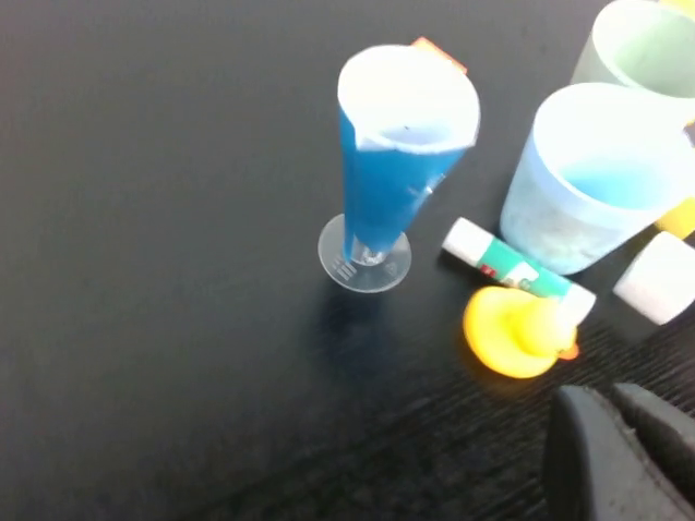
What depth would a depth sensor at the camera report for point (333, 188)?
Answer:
From where the picture was taken, point (333, 188) is about 39.7 cm away.
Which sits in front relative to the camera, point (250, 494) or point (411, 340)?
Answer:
Between point (250, 494) and point (411, 340), the one more in the foreground is point (250, 494).
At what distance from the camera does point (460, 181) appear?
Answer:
As far as I can tell, point (460, 181) is 41.1 cm from the camera.
